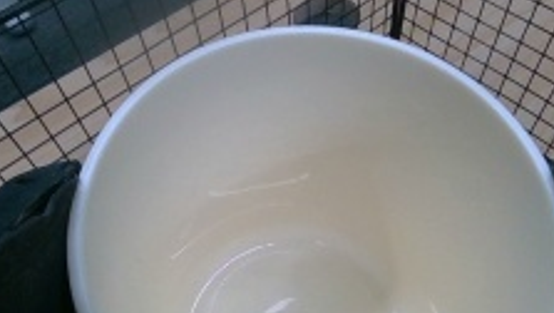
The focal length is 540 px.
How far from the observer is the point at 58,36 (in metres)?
1.29

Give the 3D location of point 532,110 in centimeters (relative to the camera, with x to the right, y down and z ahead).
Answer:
(15.7, -2.8, 33.7)

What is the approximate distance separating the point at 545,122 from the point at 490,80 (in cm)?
4.6

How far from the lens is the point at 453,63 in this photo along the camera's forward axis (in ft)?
1.20

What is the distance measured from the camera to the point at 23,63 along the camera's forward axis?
1.24m

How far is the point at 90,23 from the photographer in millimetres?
1297

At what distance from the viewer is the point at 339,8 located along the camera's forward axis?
40.4 cm

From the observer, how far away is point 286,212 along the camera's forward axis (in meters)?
0.12

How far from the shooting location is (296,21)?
15.69 inches

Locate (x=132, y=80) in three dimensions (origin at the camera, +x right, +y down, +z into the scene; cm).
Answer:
(-10.2, -5.3, 37.6)

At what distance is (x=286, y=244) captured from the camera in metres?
0.12

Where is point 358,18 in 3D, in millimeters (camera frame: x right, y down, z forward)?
(60, -101, 397)

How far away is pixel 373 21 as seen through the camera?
15.63 inches
